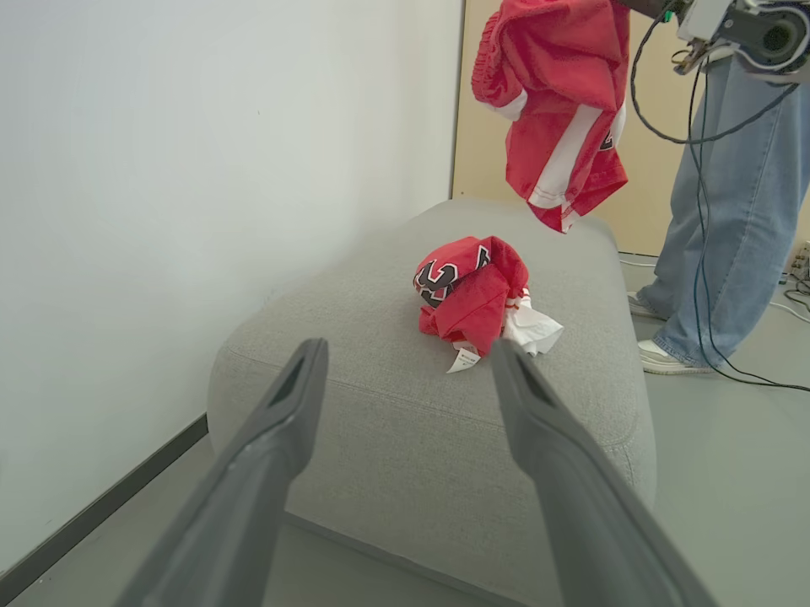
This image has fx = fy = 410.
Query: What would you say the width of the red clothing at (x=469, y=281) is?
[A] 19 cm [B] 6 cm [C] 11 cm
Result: C
